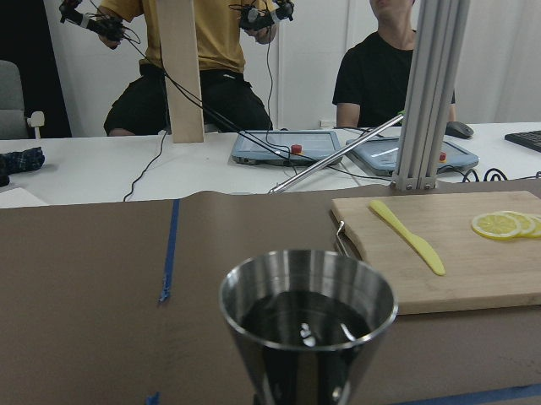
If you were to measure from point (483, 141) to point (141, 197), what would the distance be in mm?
1045

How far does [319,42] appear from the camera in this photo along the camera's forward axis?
240.0 centimetres

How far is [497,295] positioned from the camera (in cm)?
40.7

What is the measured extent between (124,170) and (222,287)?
88.2 cm

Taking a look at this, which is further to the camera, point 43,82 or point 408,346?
point 43,82

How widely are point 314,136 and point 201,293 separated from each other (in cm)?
83.2

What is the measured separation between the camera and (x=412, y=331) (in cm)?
38.5

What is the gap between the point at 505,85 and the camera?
2.362 m

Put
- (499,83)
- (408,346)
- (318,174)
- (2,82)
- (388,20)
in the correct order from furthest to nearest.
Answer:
(499,83), (2,82), (388,20), (318,174), (408,346)

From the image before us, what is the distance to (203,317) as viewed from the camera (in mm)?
399

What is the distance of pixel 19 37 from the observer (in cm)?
197.2

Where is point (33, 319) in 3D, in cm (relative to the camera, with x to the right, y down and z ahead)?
(-23.9, 11.6, 39.3)

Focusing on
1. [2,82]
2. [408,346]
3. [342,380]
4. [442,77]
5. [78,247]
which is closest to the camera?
[342,380]

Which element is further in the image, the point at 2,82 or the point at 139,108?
the point at 2,82

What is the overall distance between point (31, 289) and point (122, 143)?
826 millimetres

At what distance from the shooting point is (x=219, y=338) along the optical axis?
37.4 cm

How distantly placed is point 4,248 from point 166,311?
0.260 metres

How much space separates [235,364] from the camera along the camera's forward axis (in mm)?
348

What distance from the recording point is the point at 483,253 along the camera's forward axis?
474 millimetres

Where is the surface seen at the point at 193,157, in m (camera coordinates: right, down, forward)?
(-0.216, -0.132, 1.093)

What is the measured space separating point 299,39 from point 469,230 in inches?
83.38

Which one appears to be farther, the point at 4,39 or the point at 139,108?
the point at 4,39

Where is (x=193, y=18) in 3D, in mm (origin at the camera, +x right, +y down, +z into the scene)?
(-210, -505, 1061)
